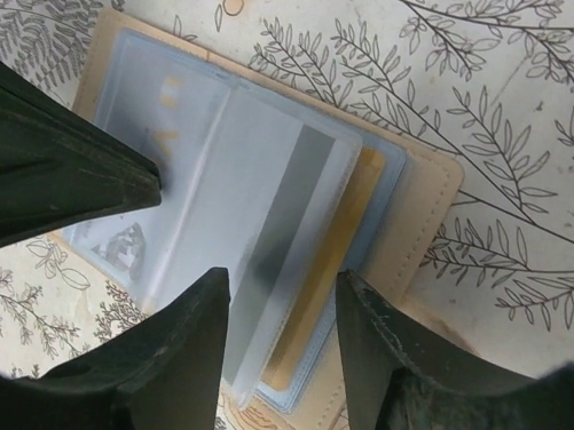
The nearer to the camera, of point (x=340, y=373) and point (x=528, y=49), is point (x=528, y=49).
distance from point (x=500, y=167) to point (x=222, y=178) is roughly 4 inches
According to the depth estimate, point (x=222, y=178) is 7 inches from the camera.
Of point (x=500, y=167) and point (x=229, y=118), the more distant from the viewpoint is point (x=229, y=118).
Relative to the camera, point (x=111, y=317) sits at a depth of 9 inches.
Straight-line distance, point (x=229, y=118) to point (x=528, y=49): 4 inches.
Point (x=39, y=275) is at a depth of 10 inches.
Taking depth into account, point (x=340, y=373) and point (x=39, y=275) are 6 inches apart.
